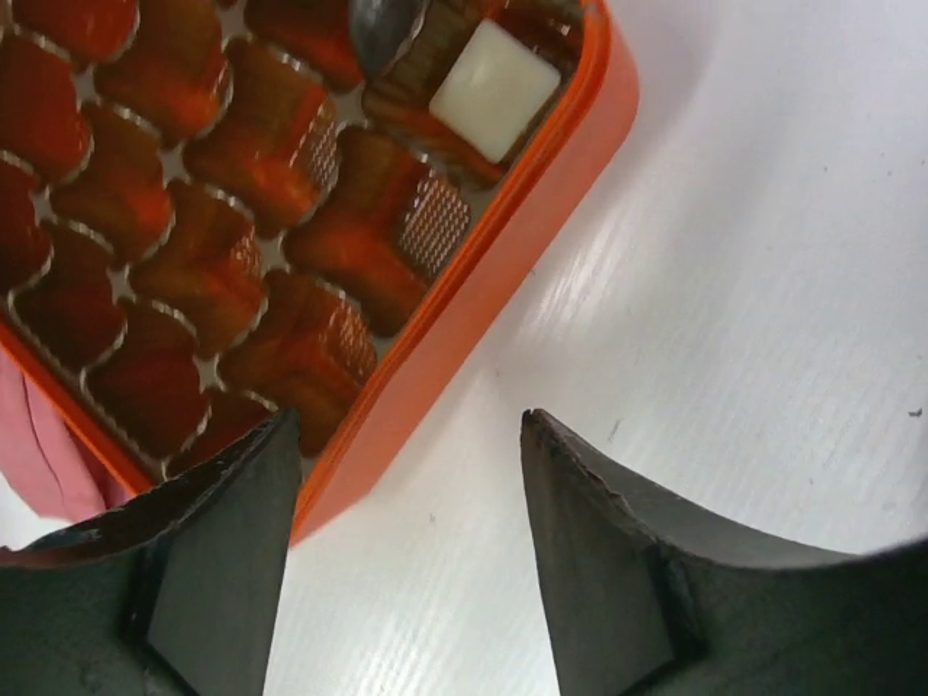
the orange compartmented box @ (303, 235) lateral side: left
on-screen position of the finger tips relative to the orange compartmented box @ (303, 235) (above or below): below
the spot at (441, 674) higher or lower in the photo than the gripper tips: lower
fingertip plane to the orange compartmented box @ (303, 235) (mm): 50
